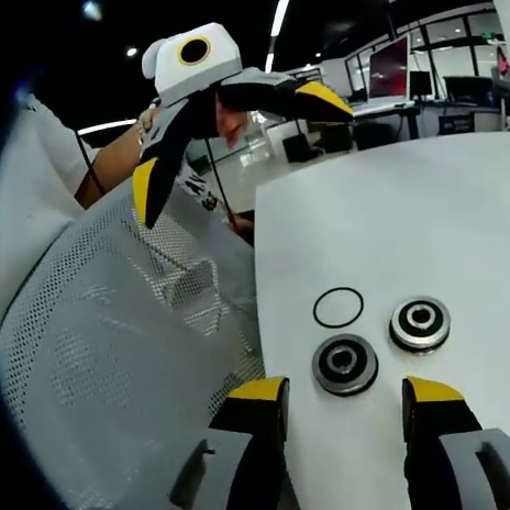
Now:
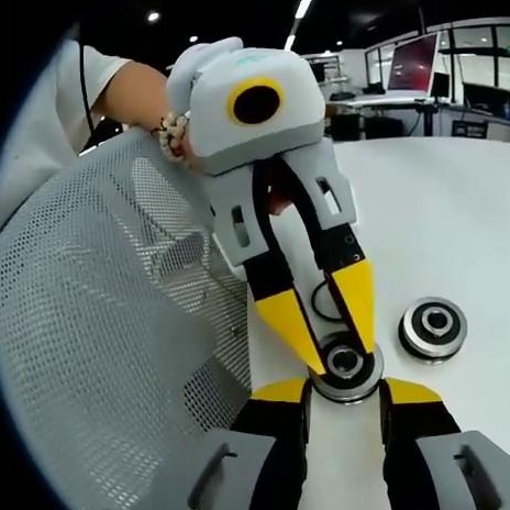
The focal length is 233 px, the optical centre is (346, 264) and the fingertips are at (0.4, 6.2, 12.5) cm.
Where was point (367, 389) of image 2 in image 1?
[363, 381]
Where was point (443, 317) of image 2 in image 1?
[426, 312]
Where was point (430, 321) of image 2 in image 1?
[414, 318]
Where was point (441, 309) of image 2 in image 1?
[424, 306]
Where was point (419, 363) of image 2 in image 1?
[409, 355]
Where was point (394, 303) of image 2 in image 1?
[382, 305]
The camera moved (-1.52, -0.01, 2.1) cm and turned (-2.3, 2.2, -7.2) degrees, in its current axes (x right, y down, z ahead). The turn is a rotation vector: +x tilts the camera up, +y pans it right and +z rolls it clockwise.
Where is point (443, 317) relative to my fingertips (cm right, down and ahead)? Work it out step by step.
In image 1: (426, 312)
Lens distortion: too large to triangulate
Estimated depth ≈ 13.4 cm
Right of the camera ≈ 6.1 cm
Down from the camera ≈ 3.3 cm
From the fingertips = (right, down, depth) − fingertips = (6.1, 3.3, 13.4) − (0.4, 6.2, 12.5) = (5.7, -2.9, 0.9) cm
Is that point where the fingertips would close? no
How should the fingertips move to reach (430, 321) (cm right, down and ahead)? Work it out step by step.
In image 1: (414, 318)
Lens distortion: small
With the camera's turn undone = (414, 318) rotated by (2.3, -2.2, 7.2) degrees = (397, 315)
Parallax in x = 397 − 430 = -33 px
Pixels from centre = 397 − 346 = 51 px
Depth = (focal length × move right − pixels from centre × move ahead) ÷ parallax = (233 × (-1.52) − 51 × 2.1) ÷ (-33) = (-354.16 − 107.1) ÷ (-33) = -461.26 ÷ (-33) = 14.0 cm
Right of the camera ≈ 5.4 cm
Down from the camera ≈ 3.7 cm
From the fingertips = (right, down, depth) − fingertips = (5.4, 3.7, 14.0) − (0.4, 6.2, 12.5) = (5.0, -2.5, 1.5) cm
Is that point where the fingertips would close? no
